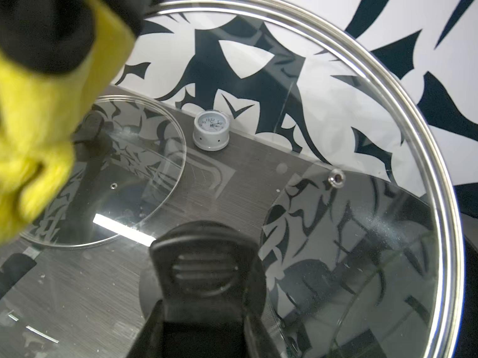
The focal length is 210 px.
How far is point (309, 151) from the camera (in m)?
0.498
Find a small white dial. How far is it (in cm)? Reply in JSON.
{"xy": [211, 122], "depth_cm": 48.4}
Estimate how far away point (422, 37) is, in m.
0.296
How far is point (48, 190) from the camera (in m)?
0.079
